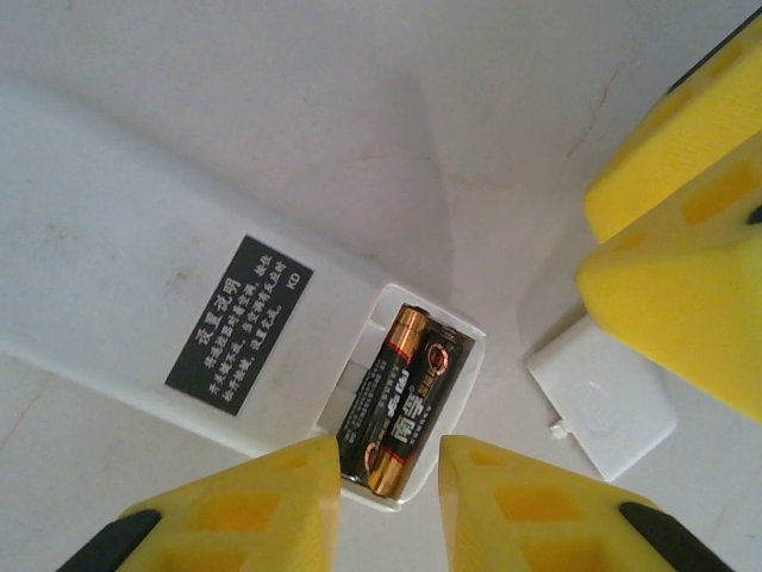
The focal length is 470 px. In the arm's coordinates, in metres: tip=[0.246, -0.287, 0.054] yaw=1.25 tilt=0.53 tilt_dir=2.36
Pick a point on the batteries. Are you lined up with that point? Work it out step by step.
Batteries: at (410, 393)
Where the gripper would land: (369, 434)
Error right in the image: about 0.011 m
Error up in the image: about 0.008 m
Image right, in the arm's axes = (cos(yaw), sin(yaw)) = (cos(1.25), sin(1.25)) = (0.315, 0.949)
Image up, in the arm's axes = (-sin(yaw), cos(yaw)) = (-0.949, 0.315)
Move = error right * image right + error up * image up = 0.011 * (0.315, 0.949) + 0.008 * (-0.949, 0.315) = (-0.004, 0.013) m
Goal = tip + move = (0.246, -0.287) + (-0.004, 0.013) = (0.242, -0.274) m
Length of the move = sqrt((-0.004)^2 + 0.013^2) = 0.014 m
Lined up (within 0.02 m)? 0.014 < 0.02, so yes
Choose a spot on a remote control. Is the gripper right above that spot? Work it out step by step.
Remote control: at (132, 263)
Where the gripper would land: (369, 434)
Error right in the image: about -0.051 m
Error up in the image: about 0.040 m
Image right, in the arm's axes = (cos(yaw), sin(yaw)) = (cos(1.25), sin(1.25)) = (0.315, 0.949)
Image up, in the arm's axes = (-sin(yaw), cos(yaw)) = (-0.949, 0.315)
Move = error right * image right + error up * image up = -0.051 * (0.315, 0.949) + 0.040 * (-0.949, 0.315) = (-0.054, -0.036) m
Goal = tip + move = (0.246, -0.287) + (-0.054, -0.036) = (0.192, -0.323) m
Length of the move = sqrt((-0.054)^2 + (-0.036)^2) = 0.065 m
Lined up (within 0.02 m)? 0.065 >= 0.02, so no
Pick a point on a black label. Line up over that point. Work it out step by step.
Black label: at (239, 325)
Where the gripper would land: (369, 434)
Error right in the image: about -0.030 m
Error up in the image: about 0.026 m
Image right, in the arm's axes = (cos(yaw), sin(yaw)) = (cos(1.25), sin(1.25)) = (0.315, 0.949)
Image up, in the arm's axes = (-sin(yaw), cos(yaw)) = (-0.949, 0.315)
Move = error right * image right + error up * image up = -0.030 * (0.315, 0.949) + 0.026 * (-0.949, 0.315) = (-0.034, -0.020) m
Goal = tip + move = (0.246, -0.287) + (-0.034, -0.020) = (0.212, -0.307) m
Length of the move = sqrt((-0.034)^2 + (-0.020)^2) = 0.039 m
Lined up already (within 0.02 m)? 0.039 >= 0.02, so no
